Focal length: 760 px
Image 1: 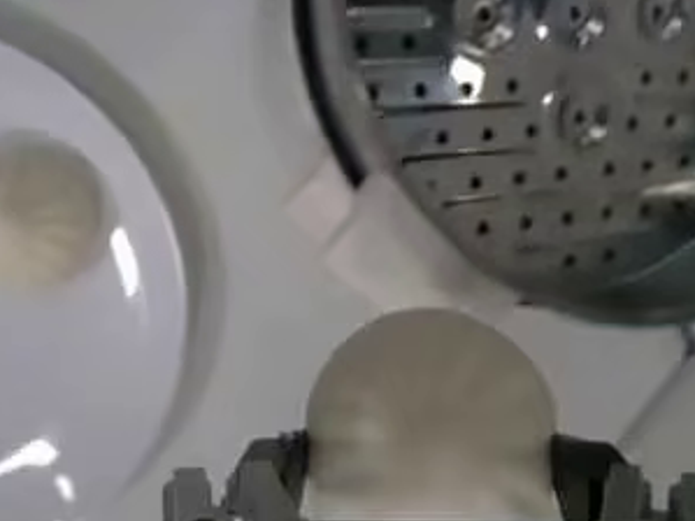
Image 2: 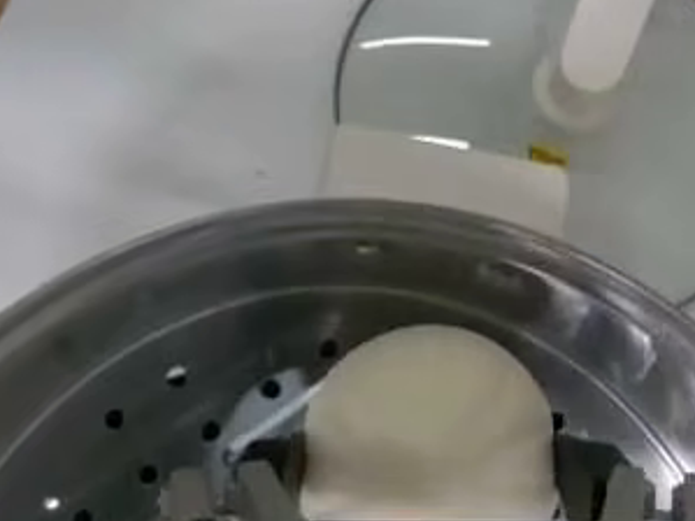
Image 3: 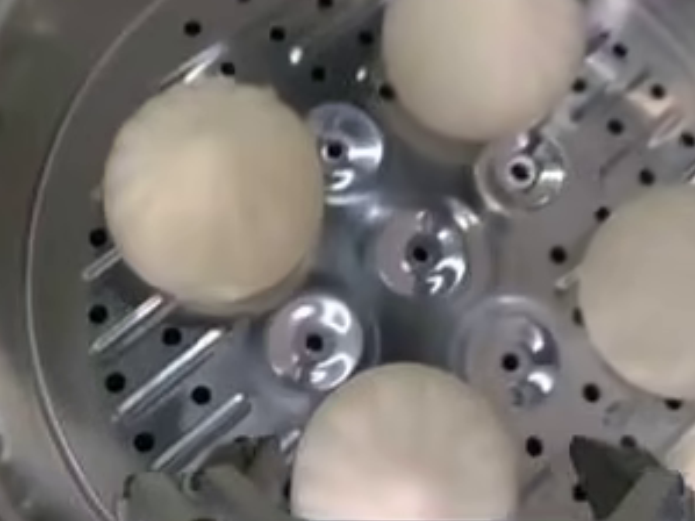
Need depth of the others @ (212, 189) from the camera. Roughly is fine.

That's 25 cm.

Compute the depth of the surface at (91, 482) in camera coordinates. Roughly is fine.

Its depth is about 26 cm.

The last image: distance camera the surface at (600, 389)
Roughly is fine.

Close to 28 cm.

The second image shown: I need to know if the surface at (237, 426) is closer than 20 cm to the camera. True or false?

False

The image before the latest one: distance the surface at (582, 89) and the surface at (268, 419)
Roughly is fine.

Just about 26 cm.

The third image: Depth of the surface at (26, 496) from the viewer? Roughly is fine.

Looks like 21 cm.

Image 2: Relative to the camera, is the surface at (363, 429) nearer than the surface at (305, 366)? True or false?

True

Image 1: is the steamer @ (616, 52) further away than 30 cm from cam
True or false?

True

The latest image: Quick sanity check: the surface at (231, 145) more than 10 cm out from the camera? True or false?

True

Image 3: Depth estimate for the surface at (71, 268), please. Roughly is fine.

Approximately 28 cm.

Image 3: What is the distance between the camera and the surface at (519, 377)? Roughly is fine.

Roughly 28 cm.

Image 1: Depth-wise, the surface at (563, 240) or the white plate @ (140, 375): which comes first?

The surface at (563, 240) is closest.

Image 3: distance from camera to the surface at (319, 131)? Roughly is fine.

Its depth is about 29 cm.

